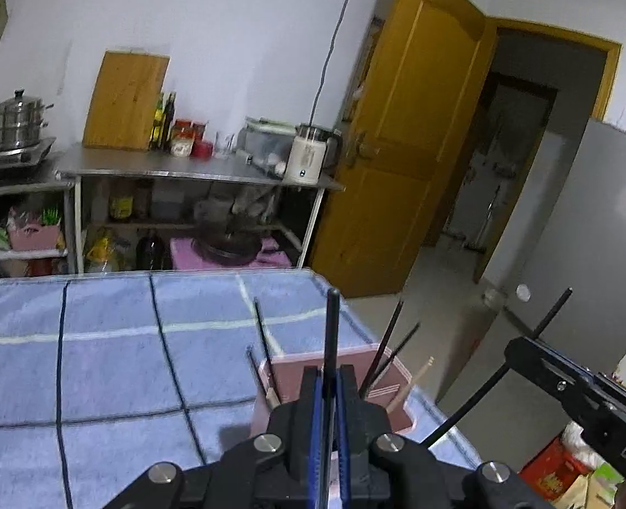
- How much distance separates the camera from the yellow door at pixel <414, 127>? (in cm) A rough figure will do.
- The depth is 164 cm.
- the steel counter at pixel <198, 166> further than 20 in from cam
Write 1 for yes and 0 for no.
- 1
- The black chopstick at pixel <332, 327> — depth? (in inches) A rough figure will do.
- Looks like 5 in.
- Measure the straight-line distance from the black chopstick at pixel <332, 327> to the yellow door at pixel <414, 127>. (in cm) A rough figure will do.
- Just about 175 cm.
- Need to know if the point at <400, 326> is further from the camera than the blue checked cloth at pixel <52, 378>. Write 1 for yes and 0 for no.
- 1
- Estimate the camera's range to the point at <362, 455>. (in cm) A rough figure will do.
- 7 cm from the camera.
